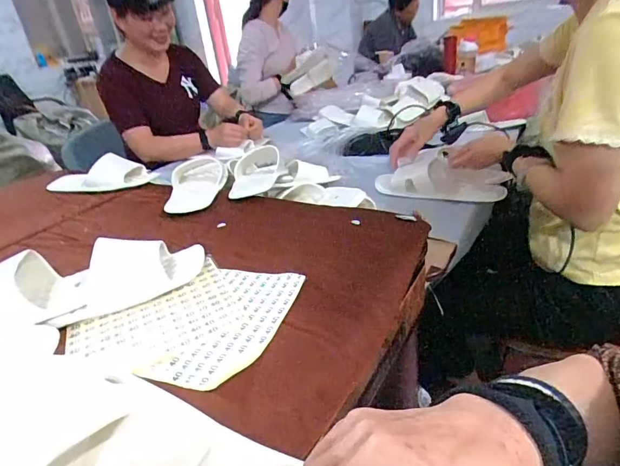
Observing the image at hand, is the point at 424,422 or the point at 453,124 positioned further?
the point at 453,124

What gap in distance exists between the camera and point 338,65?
197.5 centimetres

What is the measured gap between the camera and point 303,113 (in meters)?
1.871

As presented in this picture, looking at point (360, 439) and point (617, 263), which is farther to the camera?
point (617, 263)

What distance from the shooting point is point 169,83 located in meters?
1.508

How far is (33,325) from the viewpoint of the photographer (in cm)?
40.3

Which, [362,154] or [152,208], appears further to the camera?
[362,154]

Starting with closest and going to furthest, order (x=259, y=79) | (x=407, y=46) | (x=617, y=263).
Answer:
(x=617, y=263)
(x=259, y=79)
(x=407, y=46)

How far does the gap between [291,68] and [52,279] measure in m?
1.568

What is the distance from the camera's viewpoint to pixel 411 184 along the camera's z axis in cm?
87.8

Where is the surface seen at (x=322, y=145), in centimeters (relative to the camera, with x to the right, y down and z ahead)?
(3.9, -26.6, 123.0)

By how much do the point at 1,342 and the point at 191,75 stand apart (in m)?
1.315

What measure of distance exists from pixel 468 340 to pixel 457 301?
3.21 inches

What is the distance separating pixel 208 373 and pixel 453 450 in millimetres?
233

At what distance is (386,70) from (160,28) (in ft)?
4.182

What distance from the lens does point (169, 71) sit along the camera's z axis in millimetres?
1462

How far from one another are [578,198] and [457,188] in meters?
0.255

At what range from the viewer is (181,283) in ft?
1.523

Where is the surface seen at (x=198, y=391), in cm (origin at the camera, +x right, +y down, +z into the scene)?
(-9.0, 12.8, 32.8)

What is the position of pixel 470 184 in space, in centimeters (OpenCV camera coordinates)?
(33.9, -10.2, 85.3)

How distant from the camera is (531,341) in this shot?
0.827 m

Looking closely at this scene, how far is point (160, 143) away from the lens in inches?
53.86

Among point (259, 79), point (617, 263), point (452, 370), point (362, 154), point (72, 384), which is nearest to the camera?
point (72, 384)
